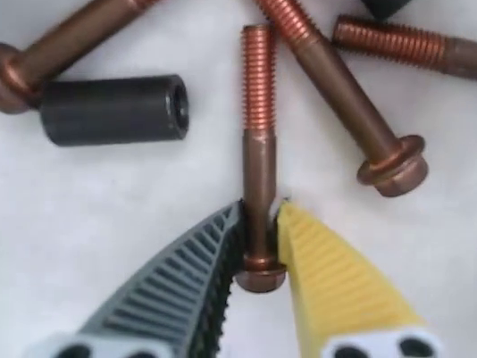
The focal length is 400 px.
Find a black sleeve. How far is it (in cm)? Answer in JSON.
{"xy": [112, 109], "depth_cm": 10.2}
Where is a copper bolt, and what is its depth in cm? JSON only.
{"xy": [257, 144], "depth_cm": 11.2}
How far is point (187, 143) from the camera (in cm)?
12.2
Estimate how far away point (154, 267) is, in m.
0.097
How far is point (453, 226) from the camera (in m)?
0.128
